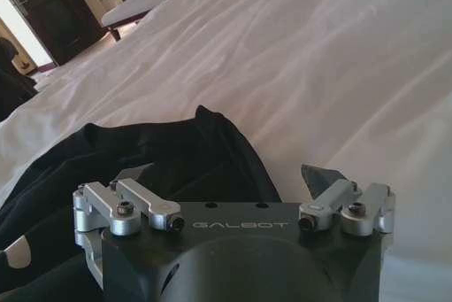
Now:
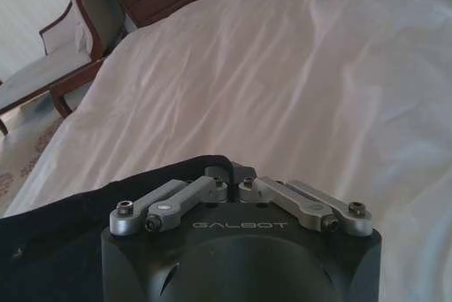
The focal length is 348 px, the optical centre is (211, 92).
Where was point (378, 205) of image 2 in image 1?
out of view
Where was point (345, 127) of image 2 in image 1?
out of view
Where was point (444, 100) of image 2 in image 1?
out of view
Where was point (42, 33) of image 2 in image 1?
out of view
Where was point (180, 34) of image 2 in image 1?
out of view
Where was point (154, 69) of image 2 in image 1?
out of view
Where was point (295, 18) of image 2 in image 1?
out of view
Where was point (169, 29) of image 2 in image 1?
out of view
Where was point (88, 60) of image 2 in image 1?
out of view
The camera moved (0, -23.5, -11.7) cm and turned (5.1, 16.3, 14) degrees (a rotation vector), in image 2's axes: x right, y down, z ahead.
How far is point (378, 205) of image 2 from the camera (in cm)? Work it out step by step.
Same point in image 1: out of view, so can't triangulate
Depth: about 41.8 cm
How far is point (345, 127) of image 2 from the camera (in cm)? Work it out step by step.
Same point in image 1: out of view, so can't triangulate
Depth: about 53.5 cm
